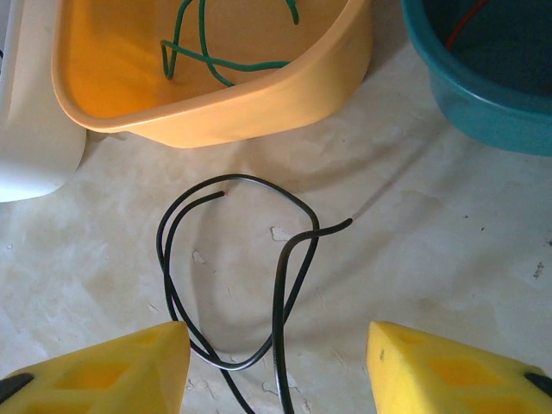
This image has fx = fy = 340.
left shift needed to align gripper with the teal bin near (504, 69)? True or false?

false

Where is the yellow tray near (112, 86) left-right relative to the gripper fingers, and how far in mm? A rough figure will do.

left: 95

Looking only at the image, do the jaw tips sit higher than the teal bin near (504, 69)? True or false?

false

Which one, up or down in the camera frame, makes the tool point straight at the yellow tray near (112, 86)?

up

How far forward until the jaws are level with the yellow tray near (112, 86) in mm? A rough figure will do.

139

